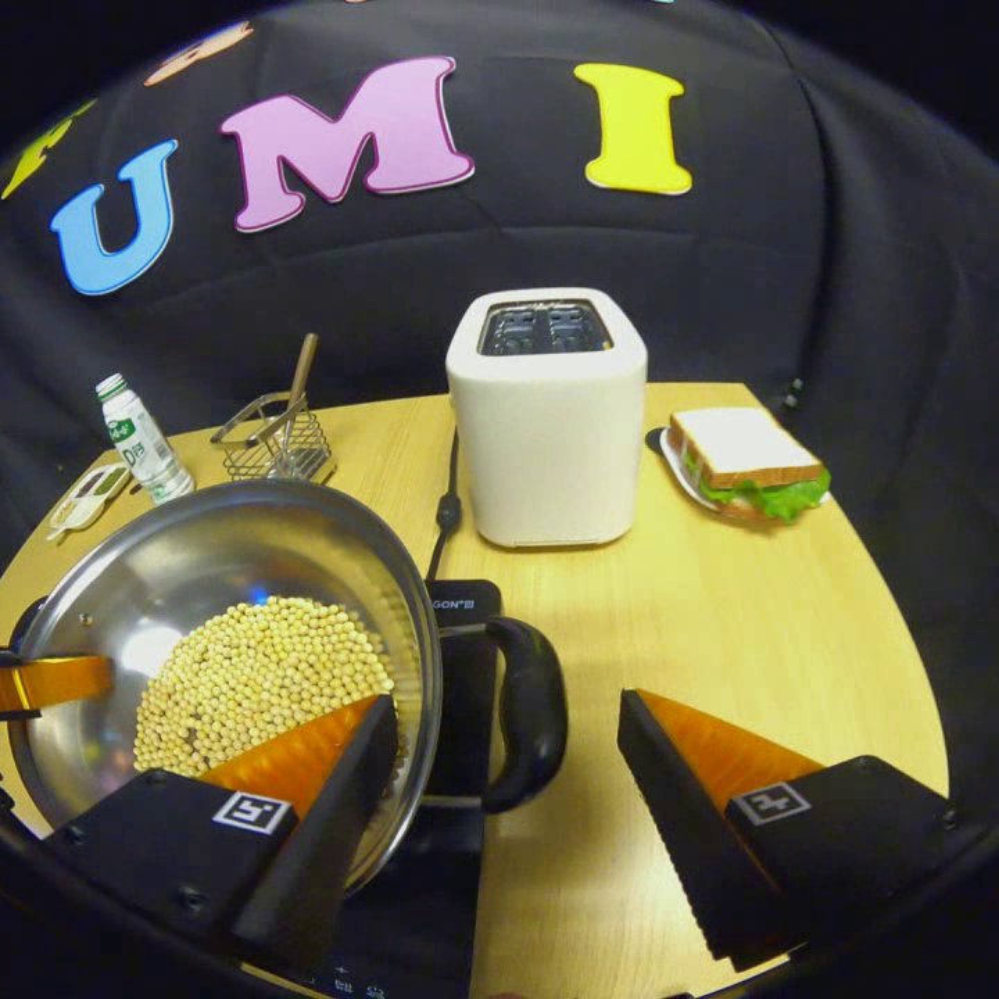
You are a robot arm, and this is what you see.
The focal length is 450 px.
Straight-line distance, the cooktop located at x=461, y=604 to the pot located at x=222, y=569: 17 centimeters.
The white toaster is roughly 12 centimeters across.
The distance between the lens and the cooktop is 26 centimeters.
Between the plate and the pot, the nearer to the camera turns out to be the pot.
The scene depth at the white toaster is 26 centimeters.
